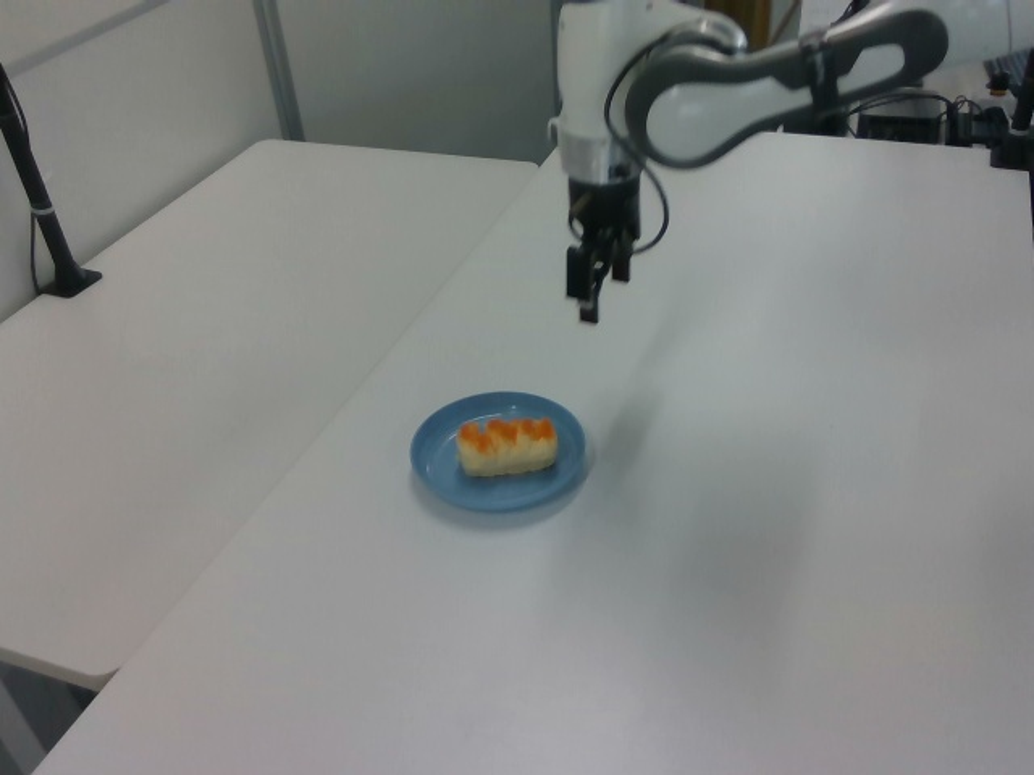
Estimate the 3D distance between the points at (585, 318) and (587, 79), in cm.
26.4
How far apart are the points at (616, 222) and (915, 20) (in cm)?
33.8
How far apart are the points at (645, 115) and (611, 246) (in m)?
0.22
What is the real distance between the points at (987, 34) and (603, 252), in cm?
40.4
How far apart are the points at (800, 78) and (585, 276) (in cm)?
30.0
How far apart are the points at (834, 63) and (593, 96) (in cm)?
22.3
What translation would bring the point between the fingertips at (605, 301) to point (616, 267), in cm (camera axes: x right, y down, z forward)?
1.5, -4.1, 1.9
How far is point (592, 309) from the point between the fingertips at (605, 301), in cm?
5.4
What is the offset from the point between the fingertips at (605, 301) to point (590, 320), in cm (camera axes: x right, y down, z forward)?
-2.0, 2.5, -4.5
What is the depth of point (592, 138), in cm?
94.5
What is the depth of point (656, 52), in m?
0.87
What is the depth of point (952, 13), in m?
0.78
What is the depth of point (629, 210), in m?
1.01
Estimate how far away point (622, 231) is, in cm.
105.6
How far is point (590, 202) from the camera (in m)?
1.00
